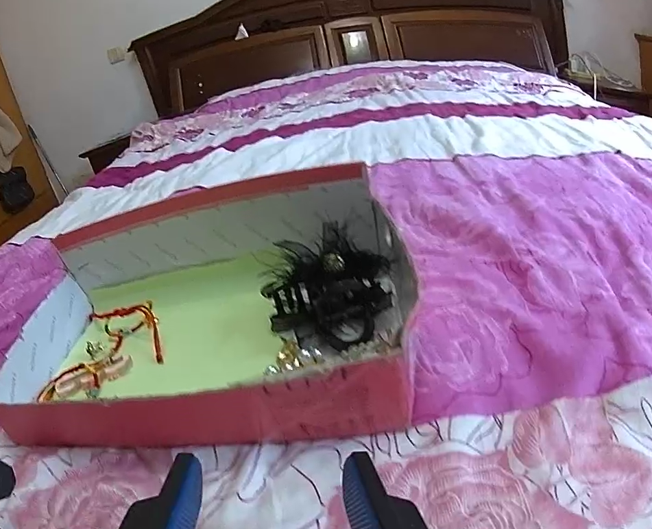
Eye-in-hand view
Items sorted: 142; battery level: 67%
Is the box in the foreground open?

Yes, it is open.

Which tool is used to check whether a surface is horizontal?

A spirit level.

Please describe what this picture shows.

An open red box containing black hair accessories and a red cord with ornaments rests on a bed with pink, purple and white bedding, with two gripper fingers visible in the foreground.

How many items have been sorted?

A total of 142 items have been sorted.

Distance of the wooden headboard @ (x=352, y=33) from the lens?

1650 mm

i need the depth for pixel (x=212, y=129)

1212 mm

